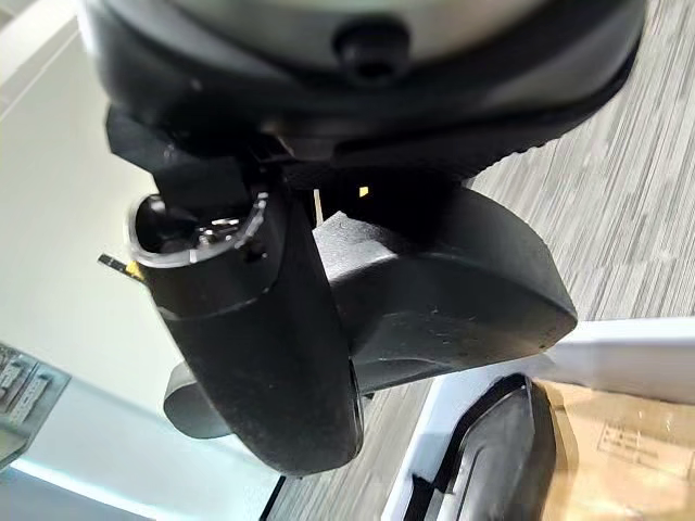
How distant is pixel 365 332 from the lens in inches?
3.74

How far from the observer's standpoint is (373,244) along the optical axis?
8.9 centimetres

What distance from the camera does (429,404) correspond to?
39.9cm

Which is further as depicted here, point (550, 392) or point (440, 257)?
point (550, 392)

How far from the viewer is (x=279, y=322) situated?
0.061 meters

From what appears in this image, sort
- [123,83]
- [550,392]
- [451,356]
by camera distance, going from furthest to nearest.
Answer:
[550,392]
[451,356]
[123,83]

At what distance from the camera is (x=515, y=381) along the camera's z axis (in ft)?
1.118

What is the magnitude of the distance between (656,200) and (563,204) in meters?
0.307

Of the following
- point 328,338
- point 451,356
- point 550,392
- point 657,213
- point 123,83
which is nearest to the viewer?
point 123,83

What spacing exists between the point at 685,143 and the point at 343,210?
3.634 feet

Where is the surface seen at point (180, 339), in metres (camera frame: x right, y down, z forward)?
(-0.031, 0.012, 0.061)

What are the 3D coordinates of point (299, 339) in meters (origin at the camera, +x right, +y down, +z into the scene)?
(-0.009, 0.013, 0.065)

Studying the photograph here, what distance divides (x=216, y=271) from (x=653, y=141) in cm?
122.8

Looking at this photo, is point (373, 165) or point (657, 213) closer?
point (373, 165)

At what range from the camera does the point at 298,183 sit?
0.065m

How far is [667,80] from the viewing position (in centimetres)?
92.9

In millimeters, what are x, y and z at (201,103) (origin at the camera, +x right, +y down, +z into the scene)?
(-21, -24, 47)

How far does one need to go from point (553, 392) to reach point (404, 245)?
0.334 meters

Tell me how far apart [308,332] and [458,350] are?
59 millimetres

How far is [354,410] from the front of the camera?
85 millimetres

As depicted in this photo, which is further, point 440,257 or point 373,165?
point 440,257

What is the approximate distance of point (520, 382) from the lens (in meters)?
0.335
